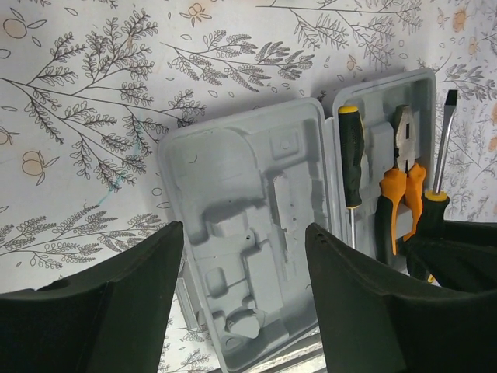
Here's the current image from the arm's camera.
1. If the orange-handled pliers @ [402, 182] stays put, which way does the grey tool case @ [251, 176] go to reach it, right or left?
Right.
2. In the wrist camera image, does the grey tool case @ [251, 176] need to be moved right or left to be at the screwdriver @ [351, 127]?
Right.
